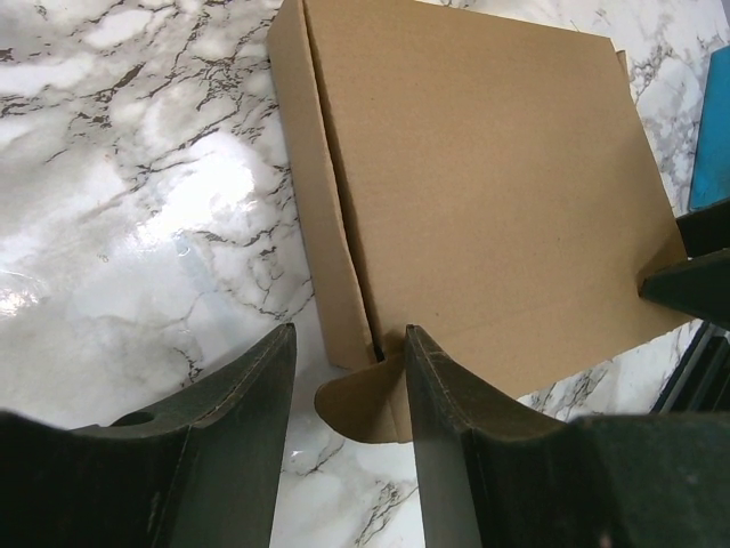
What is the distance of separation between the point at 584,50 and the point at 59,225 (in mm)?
247

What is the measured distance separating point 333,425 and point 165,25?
0.491 feet

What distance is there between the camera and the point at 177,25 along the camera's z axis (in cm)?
15.8

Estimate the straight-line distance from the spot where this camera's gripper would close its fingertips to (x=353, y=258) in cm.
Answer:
2.6

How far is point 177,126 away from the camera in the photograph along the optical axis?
0.155 metres

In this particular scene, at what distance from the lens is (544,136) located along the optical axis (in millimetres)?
198

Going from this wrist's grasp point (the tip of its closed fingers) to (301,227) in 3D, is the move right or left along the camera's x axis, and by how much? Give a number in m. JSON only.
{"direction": "left", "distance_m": 0.019}

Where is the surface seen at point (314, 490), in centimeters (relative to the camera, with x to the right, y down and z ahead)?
(-2.1, 8.1, 17.1)

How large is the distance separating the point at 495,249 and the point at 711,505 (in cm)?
14.9

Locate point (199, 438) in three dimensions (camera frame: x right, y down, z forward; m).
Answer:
(-0.024, 0.022, 0.062)

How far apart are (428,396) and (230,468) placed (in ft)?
0.125

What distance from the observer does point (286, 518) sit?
6.46 inches

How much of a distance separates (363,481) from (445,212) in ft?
0.371

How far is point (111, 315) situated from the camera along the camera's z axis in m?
0.139

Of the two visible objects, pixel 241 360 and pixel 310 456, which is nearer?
pixel 241 360

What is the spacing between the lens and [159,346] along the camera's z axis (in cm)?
14.6

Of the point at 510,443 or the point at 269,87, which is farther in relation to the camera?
the point at 269,87

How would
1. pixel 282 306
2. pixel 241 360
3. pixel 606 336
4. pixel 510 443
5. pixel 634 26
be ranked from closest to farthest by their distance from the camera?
pixel 510 443, pixel 241 360, pixel 282 306, pixel 606 336, pixel 634 26

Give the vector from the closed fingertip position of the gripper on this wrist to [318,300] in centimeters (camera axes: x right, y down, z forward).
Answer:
(-1.3, -1.1, 2.4)

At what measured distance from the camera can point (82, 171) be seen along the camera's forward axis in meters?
0.138

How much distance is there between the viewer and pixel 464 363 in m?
0.161

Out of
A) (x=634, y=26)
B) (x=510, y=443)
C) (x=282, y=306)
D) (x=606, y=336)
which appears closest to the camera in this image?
(x=510, y=443)

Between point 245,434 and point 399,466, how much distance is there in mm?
127

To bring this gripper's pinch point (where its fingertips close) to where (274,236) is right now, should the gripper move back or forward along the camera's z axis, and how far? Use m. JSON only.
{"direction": "forward", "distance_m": 0.022}

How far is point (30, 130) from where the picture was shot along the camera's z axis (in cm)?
13.2

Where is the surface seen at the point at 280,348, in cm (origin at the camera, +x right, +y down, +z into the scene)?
(-2.3, 1.8, 11.9)

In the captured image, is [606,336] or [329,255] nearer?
[329,255]
